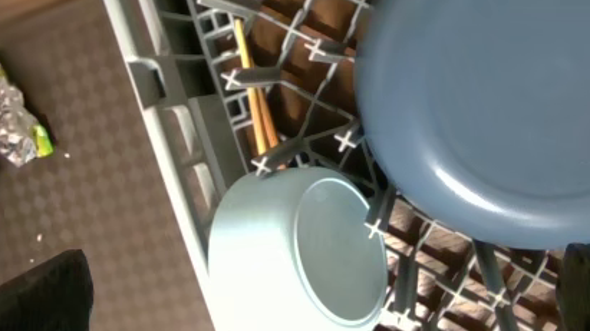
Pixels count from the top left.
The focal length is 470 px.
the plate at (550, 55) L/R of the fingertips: right
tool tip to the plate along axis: 5.7 inches
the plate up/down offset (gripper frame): up 0.2 inches
